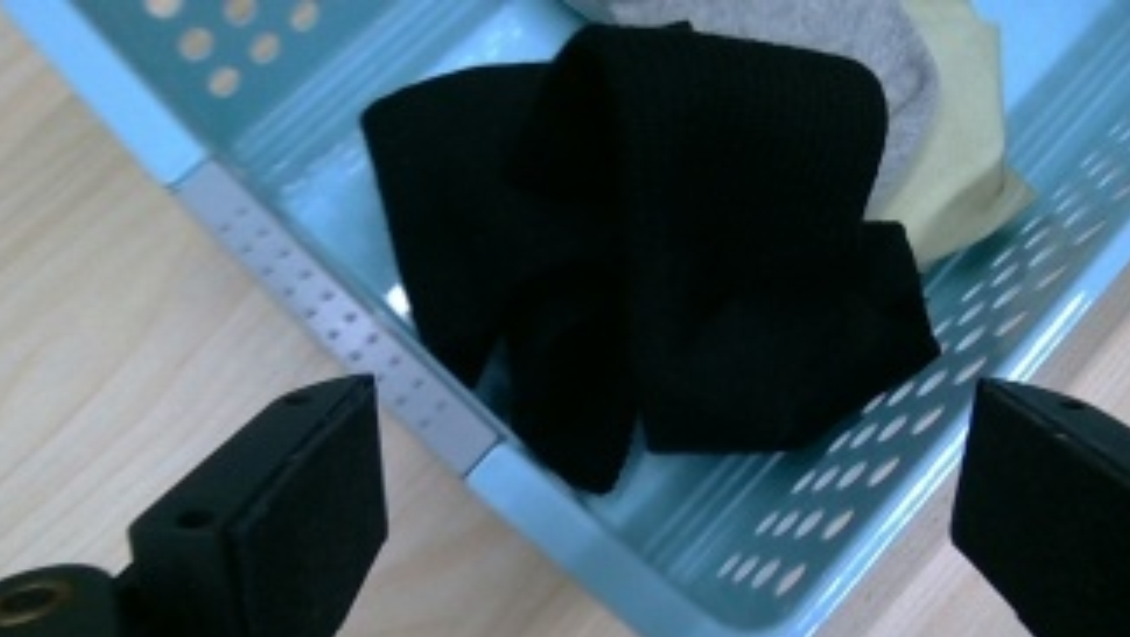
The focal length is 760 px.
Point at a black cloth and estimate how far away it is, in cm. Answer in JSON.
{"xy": [627, 183], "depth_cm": 14.8}
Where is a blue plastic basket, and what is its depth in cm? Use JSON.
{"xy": [718, 547], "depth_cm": 21.5}
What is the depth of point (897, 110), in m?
0.214
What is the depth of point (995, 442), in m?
0.096
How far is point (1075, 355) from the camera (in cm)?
24.1
